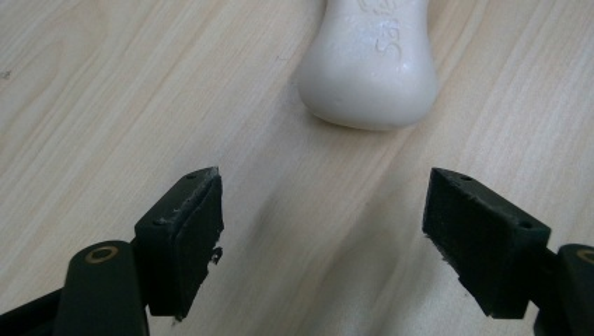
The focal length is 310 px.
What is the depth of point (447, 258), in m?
0.086
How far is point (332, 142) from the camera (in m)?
0.132
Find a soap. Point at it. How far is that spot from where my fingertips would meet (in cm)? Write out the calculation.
Where the fingertips would meet: pixel (323, 188), depth: about 11.4 cm
Soap: pixel (367, 63), depth: about 10.4 cm
Forward = object depth - fingertip depth = 10.4 - 11.4 = -1.0 cm
Right of the fingertips: about 1.5 cm
Down from the fingertips: about -4.3 cm
Distance = sqrt(forward^2 + right^2 + down^2) = sqrt((-1.0)^2 + 1.5^2 + (-4.3)^2) = 4.7 cm
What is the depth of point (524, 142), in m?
0.126
